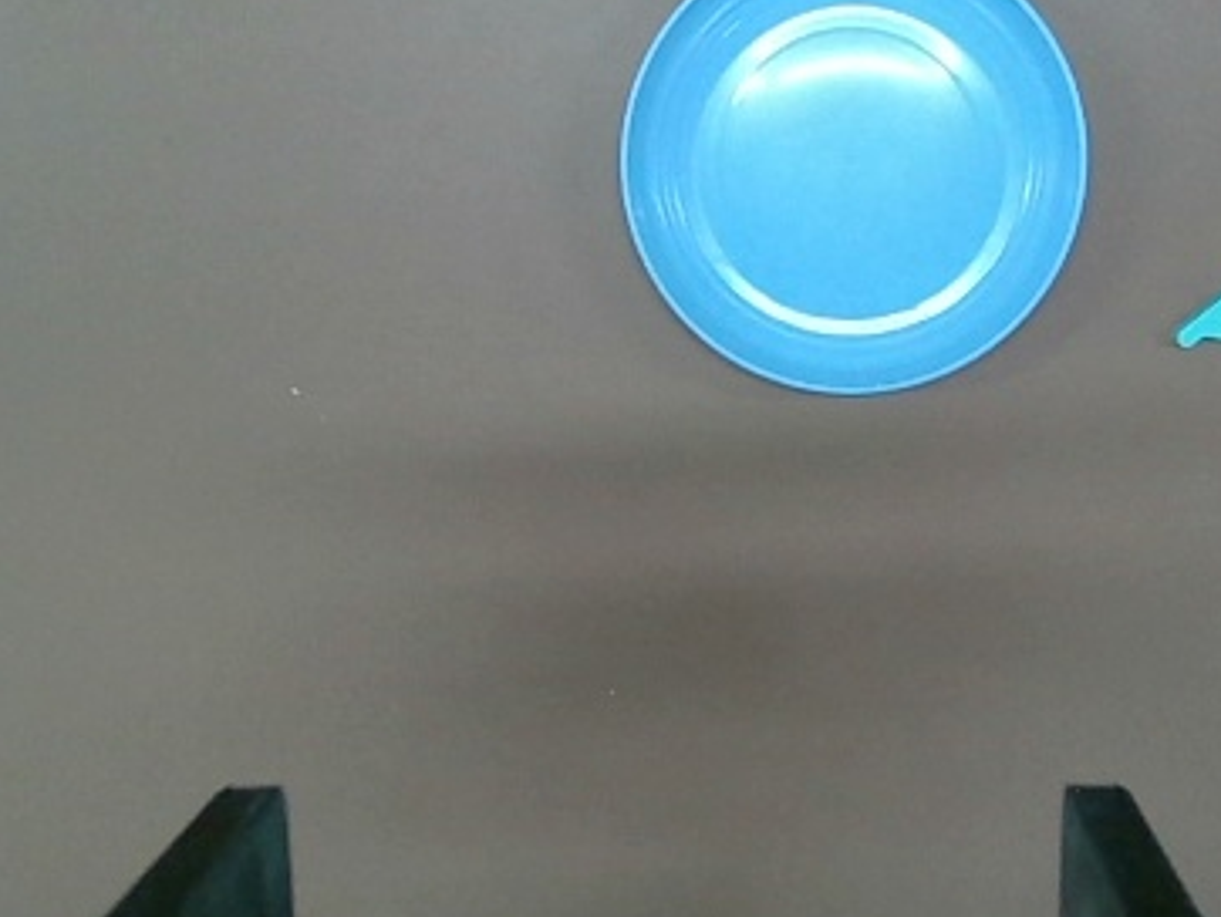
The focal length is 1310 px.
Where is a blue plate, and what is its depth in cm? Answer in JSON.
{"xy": [855, 119], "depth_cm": 57.1}
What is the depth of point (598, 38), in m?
0.574
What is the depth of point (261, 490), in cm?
60.2
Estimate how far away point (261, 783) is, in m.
0.620
